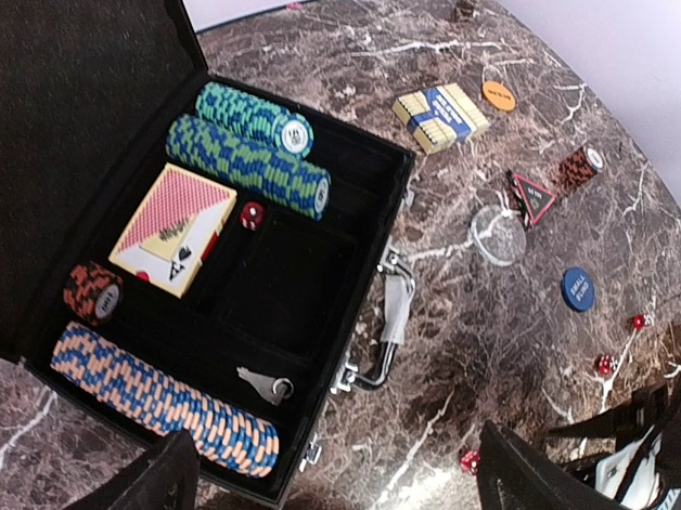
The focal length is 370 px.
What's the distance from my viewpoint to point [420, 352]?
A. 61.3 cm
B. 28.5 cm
B. 28.5 cm
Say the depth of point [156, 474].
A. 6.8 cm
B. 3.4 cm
A. 6.8 cm
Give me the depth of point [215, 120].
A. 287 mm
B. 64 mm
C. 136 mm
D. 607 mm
A. 287 mm
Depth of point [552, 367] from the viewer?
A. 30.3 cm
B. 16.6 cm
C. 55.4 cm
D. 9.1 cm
A. 30.3 cm
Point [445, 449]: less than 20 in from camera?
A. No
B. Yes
B. Yes
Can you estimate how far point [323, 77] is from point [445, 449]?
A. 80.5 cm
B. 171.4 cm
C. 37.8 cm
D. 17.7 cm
C. 37.8 cm
